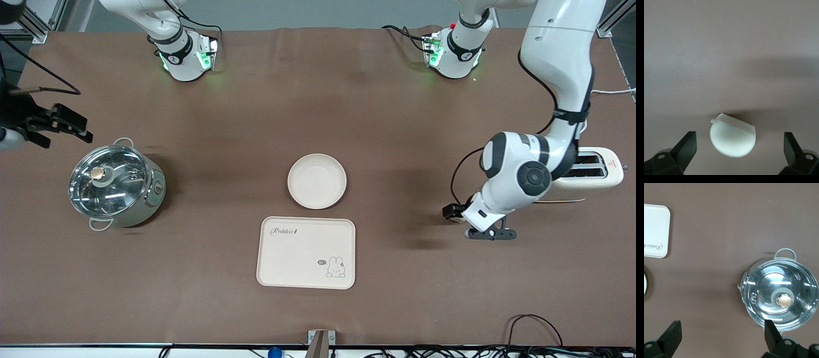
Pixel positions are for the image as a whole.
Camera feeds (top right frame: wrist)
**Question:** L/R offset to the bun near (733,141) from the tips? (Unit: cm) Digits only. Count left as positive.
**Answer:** 1

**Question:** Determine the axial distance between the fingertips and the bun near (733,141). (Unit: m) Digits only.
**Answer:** 0.04

